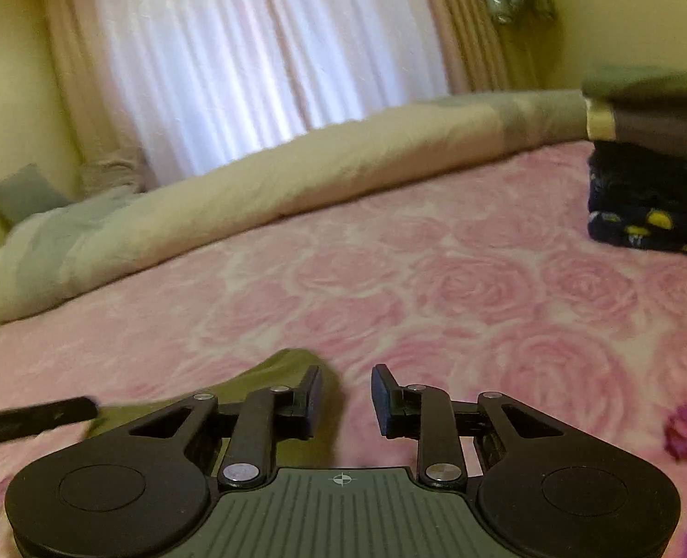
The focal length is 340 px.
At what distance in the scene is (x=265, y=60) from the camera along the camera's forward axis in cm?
143.4

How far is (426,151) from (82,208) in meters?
1.143

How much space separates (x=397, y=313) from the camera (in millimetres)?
304

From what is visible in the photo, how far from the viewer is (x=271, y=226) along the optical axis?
0.644 meters

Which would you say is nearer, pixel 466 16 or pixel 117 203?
pixel 117 203

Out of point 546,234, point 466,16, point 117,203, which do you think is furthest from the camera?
point 466,16

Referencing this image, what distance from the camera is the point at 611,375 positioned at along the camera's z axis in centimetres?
17.0

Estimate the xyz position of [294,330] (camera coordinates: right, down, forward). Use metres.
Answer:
(-0.047, 0.050, 0.329)

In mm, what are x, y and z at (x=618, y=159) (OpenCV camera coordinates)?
(288, -128, 257)

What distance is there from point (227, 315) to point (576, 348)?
364 millimetres

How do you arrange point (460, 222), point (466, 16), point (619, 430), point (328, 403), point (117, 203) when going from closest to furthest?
point (619, 430)
point (328, 403)
point (460, 222)
point (117, 203)
point (466, 16)

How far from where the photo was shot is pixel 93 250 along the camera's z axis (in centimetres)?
67.8

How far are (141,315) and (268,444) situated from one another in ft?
1.698

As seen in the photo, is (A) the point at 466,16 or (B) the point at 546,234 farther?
(A) the point at 466,16

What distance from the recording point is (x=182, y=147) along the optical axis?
1574 millimetres

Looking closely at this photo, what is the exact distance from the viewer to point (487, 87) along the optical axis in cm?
146.8

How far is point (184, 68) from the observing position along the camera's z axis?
140.6cm

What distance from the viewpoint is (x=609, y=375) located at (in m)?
0.170

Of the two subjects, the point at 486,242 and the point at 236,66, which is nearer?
the point at 486,242

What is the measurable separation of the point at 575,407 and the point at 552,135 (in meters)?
0.675

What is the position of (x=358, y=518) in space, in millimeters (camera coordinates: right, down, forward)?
(2, 38, 45)

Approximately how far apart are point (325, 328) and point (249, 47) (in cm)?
168.6

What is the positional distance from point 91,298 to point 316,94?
137.2 centimetres
